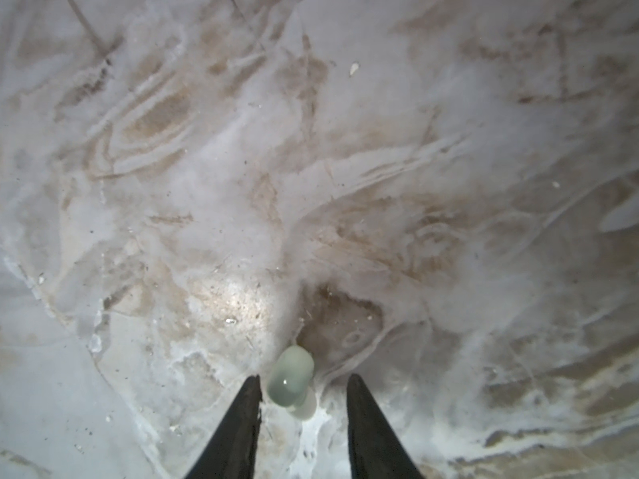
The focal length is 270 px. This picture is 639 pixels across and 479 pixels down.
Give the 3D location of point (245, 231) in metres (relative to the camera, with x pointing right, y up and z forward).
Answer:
(-0.029, 0.003, 0.103)

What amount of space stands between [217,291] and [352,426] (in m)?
0.067

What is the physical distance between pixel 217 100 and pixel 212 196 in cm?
3.3

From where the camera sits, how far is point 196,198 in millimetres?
102

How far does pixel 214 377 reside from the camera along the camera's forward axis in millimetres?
114

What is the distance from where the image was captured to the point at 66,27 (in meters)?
0.095

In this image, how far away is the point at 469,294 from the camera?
101 millimetres

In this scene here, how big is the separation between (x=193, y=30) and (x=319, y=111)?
53 millimetres

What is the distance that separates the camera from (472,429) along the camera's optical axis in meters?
0.110

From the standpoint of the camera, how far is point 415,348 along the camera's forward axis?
0.106m

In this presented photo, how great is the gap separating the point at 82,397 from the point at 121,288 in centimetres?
5.8

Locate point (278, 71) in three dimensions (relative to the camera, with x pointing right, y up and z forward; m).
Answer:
(-0.015, 0.055, 0.093)

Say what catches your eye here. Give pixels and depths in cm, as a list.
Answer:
- marble table [466,166]: 9.4 cm

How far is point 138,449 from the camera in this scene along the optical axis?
0.123m

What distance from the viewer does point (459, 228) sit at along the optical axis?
9.8cm

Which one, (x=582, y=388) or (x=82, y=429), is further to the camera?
(x=82, y=429)
